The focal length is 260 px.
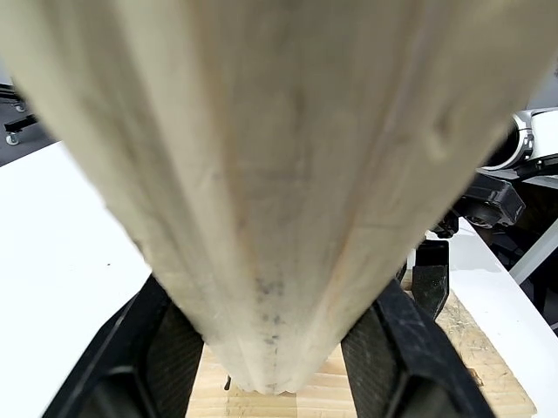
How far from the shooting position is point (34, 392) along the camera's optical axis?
0.507ft

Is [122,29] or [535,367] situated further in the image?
[535,367]

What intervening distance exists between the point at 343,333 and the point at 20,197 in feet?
1.190

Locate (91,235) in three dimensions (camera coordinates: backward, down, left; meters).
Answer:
(-0.258, 0.007, 0.183)

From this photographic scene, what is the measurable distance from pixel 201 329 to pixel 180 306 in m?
0.011

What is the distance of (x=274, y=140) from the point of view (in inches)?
1.41

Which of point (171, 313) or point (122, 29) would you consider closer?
point (122, 29)

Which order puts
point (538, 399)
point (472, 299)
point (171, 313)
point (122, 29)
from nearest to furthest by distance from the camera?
point (122, 29) < point (171, 313) < point (538, 399) < point (472, 299)

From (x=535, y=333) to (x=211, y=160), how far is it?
1.261 ft

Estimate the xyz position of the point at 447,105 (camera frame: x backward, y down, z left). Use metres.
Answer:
(-0.034, -0.016, -0.021)

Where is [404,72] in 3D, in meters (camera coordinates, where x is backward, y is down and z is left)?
(-0.032, -0.019, -0.015)

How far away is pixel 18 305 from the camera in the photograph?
193mm

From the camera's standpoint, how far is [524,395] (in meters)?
0.215

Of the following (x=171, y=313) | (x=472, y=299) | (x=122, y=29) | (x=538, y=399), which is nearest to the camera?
(x=122, y=29)

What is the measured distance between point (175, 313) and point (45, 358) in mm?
179

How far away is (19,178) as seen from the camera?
0.990ft

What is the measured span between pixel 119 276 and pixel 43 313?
55mm

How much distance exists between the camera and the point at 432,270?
0.763 ft

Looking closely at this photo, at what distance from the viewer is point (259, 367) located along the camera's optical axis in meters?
0.081

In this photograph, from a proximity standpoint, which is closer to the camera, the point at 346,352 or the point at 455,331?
the point at 346,352

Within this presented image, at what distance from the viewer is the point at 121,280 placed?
0.743ft

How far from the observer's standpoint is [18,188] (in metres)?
0.288
